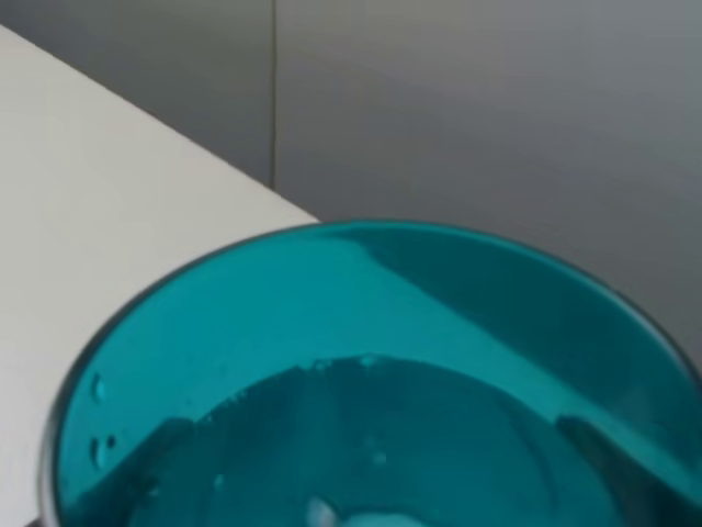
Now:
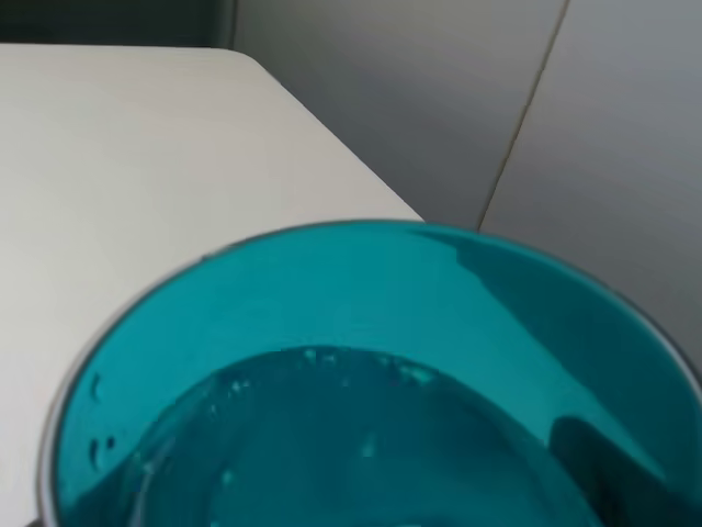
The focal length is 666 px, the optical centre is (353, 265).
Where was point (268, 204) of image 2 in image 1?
out of view
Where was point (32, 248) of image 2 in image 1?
out of view
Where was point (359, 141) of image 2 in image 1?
[130, 82]
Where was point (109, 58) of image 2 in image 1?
out of view
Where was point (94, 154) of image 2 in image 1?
out of view
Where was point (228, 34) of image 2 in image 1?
out of view
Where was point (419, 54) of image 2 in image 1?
out of view
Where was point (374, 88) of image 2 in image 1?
[125, 17]
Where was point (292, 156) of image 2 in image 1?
[14, 101]
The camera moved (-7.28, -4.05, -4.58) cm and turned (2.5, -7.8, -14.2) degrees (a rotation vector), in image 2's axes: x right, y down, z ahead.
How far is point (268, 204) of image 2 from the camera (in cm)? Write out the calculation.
In image 1: out of view, so can't triangulate
Depth by eye ≈ 41.3 cm
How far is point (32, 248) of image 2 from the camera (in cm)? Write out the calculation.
In image 1: out of view, so can't triangulate
Depth by eye ≈ 33.9 cm
